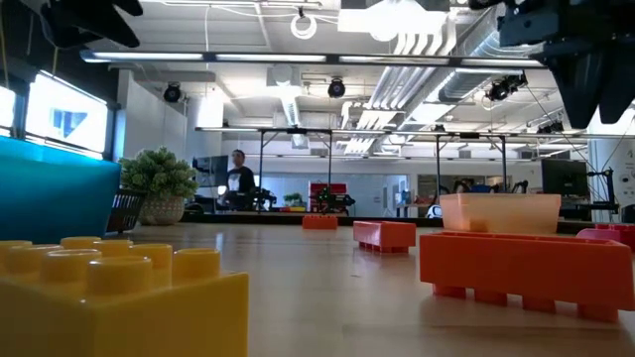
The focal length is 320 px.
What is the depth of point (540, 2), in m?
0.300
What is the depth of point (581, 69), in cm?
27.6
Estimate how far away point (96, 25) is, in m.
0.309
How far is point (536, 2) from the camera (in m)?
0.300
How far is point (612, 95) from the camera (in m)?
0.302
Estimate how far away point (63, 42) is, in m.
0.348
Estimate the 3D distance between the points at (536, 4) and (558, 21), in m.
0.092
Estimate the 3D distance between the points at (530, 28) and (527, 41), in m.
0.009
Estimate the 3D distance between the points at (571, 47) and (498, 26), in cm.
9.7
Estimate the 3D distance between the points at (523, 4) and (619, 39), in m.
0.093
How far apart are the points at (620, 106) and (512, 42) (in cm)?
13.1
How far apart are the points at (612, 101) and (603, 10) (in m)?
0.108
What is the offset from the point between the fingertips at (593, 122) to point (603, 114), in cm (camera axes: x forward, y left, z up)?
0.7, -1.5, 0.9
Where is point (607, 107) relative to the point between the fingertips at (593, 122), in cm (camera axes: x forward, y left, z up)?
0.3, -1.6, 1.5
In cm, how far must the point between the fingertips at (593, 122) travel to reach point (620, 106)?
2.4
